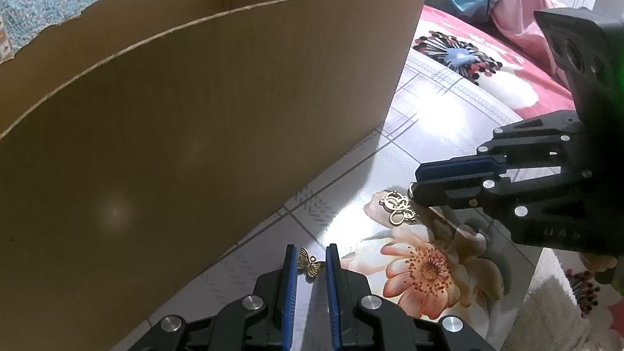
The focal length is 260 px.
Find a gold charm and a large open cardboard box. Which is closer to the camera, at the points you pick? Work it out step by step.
Gold charm: at (398, 206), depth ≈ 15.8 cm
Large open cardboard box: at (181, 150), depth ≈ 6.6 cm
Depths: 6.6 < 15.8
Closer: large open cardboard box
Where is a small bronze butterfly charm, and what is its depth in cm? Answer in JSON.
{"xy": [309, 263], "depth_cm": 13.2}
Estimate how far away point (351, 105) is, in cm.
13.7
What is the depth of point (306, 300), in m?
0.12
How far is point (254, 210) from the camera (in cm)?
12.6
